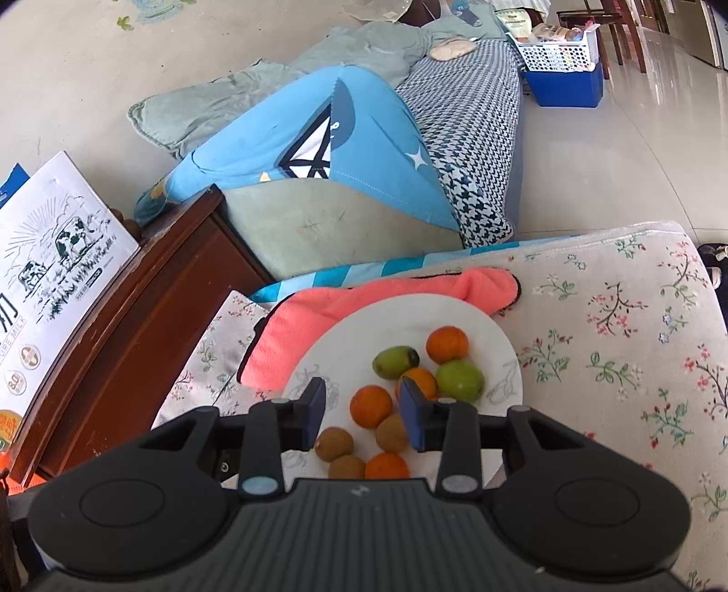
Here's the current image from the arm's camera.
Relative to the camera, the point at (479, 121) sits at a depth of 23.2 inches.
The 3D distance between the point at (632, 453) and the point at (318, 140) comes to 15.3 inches.
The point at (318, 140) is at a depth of 12.9 inches.
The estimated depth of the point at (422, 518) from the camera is 1.9 inches.
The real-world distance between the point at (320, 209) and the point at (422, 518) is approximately 15.6 inches.
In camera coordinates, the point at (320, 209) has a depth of 16.1 inches.
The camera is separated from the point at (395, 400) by 10.1 inches.
